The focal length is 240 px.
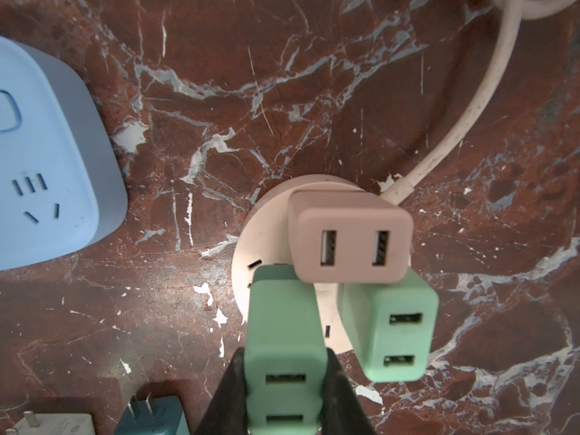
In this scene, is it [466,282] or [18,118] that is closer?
[18,118]

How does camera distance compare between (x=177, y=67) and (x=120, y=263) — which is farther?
(x=120, y=263)

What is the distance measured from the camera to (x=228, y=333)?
17.7 cm

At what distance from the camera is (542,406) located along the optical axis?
212 millimetres

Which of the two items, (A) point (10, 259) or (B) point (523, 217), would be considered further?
(B) point (523, 217)

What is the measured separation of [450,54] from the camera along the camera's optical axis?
14.0 cm

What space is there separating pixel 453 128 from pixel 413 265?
0.084 meters

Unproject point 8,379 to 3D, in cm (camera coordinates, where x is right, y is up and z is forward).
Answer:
(-21.5, -11.6, 17.7)

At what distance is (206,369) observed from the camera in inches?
7.25

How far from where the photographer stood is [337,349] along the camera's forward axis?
15.0 centimetres

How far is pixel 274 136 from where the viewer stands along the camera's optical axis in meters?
0.145

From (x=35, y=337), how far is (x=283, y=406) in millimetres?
205

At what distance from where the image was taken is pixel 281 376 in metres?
0.078

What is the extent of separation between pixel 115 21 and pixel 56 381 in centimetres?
23.9

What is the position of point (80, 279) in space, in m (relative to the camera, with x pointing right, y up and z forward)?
(-0.142, -0.039, 0.160)

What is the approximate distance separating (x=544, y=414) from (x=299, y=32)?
1.103 ft

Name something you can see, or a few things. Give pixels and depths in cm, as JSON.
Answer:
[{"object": "mint-green plug", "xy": [283, 339], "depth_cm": 7.6}, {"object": "pink charger", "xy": [351, 241], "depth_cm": 8.4}, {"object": "round pink socket", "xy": [266, 241], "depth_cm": 13.0}]

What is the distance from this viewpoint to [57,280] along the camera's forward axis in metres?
0.160
